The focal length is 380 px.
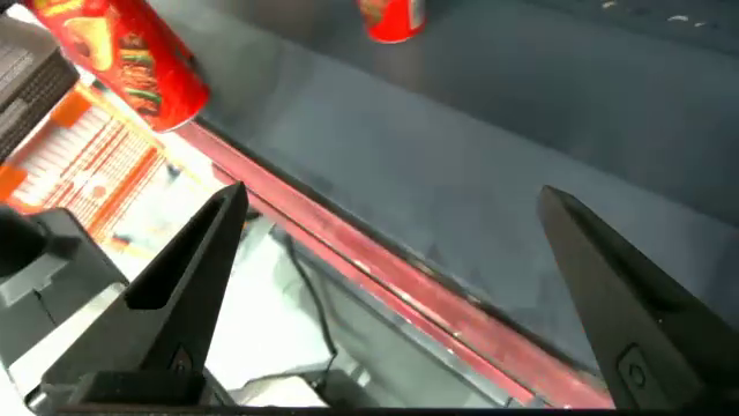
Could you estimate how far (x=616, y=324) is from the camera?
8.4 centimetres

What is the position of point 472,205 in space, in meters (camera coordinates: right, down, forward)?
(0.091, -0.001, 0.325)

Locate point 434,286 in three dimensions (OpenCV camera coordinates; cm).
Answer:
(5.6, 6.6, 31.4)

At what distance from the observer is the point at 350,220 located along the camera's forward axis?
0.35 meters

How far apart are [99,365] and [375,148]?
319mm

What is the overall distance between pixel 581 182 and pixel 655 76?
0.400 feet

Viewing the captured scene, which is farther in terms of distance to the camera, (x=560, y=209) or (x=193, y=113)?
(x=193, y=113)

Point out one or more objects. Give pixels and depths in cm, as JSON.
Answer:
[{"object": "held can", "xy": [127, 58], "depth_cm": 30.0}]

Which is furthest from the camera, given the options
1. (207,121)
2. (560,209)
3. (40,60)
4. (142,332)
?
(40,60)

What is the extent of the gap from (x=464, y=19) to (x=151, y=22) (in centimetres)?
30.0

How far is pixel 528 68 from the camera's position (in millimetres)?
365

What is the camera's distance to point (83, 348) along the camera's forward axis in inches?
2.67

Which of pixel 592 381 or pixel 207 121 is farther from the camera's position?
pixel 207 121

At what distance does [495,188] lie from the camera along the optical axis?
326mm

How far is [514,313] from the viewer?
0.28 meters

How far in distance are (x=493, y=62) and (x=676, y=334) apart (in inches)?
13.99

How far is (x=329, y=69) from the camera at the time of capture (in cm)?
42.2

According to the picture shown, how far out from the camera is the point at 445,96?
374 millimetres
